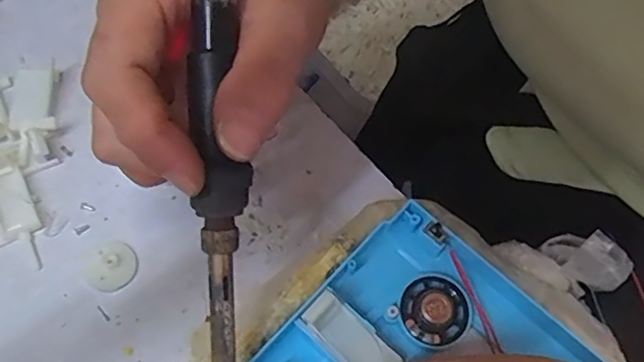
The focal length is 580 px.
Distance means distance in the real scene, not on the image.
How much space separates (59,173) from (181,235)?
0.072 metres

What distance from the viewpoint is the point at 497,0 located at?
28.9cm

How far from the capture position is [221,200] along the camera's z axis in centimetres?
19.1

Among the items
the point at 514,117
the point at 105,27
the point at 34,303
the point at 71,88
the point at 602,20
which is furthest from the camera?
the point at 514,117

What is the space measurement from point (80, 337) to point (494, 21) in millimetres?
258

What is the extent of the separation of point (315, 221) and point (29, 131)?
0.490 feet

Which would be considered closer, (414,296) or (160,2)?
(160,2)

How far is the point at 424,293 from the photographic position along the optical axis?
24.6 cm

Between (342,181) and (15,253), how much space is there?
164 millimetres

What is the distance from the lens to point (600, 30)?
23.0 centimetres

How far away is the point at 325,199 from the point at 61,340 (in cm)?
14.1

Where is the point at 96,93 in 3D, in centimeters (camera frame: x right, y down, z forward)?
(-6.6, -2.6, 17.2)

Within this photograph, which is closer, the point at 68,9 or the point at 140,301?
the point at 140,301

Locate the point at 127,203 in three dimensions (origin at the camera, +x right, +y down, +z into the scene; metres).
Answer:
(-0.098, 0.011, 0.293)

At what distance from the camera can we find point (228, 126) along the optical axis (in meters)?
0.176

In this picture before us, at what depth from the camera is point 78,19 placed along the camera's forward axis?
1.102 feet

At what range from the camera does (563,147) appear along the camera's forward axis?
332 millimetres

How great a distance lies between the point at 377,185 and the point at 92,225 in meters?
0.144

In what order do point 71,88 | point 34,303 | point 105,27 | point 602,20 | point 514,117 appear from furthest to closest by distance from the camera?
point 514,117 → point 71,88 → point 34,303 → point 602,20 → point 105,27

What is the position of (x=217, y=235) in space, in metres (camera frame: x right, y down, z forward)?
(-0.035, 0.018, 0.194)

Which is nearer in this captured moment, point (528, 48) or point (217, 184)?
point (217, 184)

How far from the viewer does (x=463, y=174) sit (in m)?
0.571

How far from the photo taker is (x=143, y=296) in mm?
273
